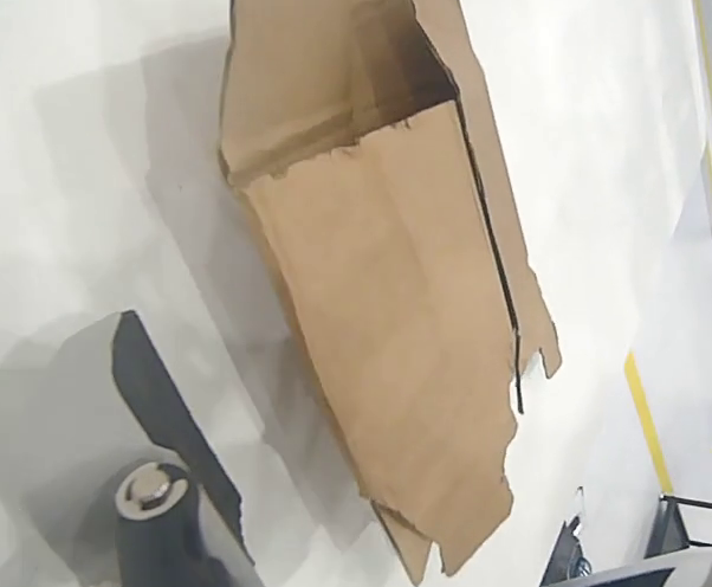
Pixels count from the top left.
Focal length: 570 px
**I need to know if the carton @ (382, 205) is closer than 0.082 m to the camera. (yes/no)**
No.

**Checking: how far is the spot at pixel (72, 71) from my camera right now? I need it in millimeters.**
125 mm.

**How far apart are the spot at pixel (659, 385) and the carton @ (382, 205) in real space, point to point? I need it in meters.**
2.382 m.

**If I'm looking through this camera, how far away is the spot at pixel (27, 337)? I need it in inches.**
4.7 in.

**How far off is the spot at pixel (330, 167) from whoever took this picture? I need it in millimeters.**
130 mm.

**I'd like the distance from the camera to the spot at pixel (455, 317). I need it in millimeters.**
163 mm.

